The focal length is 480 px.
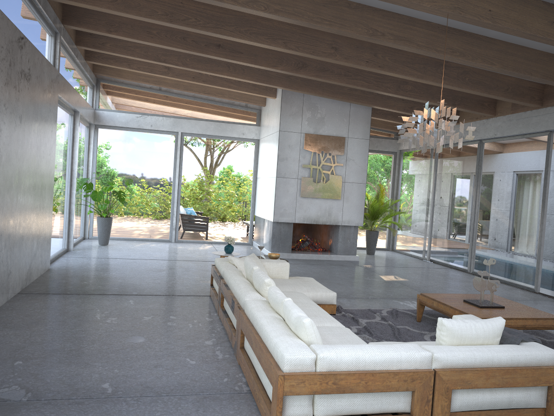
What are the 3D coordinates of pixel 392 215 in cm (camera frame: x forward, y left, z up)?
(1185, -285, -19)

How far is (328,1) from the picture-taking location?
587 cm

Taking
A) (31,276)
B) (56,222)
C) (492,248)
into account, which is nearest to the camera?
(31,276)

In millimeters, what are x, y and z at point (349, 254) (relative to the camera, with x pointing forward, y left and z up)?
(10697, -1610, -1031)

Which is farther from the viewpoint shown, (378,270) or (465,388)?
(378,270)

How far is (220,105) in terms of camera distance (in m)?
11.8

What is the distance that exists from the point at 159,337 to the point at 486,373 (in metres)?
2.84

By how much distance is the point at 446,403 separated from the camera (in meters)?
2.95

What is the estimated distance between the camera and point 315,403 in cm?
279

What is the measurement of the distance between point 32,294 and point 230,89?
19.9 ft

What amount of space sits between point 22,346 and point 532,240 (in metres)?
7.88

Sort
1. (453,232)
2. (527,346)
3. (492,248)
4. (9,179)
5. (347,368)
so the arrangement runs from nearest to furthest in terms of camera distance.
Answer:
(347,368)
(527,346)
(9,179)
(492,248)
(453,232)

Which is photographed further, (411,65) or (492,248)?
(492,248)

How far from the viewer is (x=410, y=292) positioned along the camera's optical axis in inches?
294

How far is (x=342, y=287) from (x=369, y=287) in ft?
1.58

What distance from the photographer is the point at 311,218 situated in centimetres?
1031

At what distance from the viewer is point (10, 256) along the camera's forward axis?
539 centimetres

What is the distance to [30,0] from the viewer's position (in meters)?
5.78

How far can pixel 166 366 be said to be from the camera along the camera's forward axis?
3791 millimetres

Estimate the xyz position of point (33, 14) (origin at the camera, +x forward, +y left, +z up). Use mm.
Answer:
(6078, 3088, 2443)

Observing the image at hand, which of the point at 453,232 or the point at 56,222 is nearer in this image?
the point at 56,222

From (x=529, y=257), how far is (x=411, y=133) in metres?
5.03

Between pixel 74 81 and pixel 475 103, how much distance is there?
7.57 meters
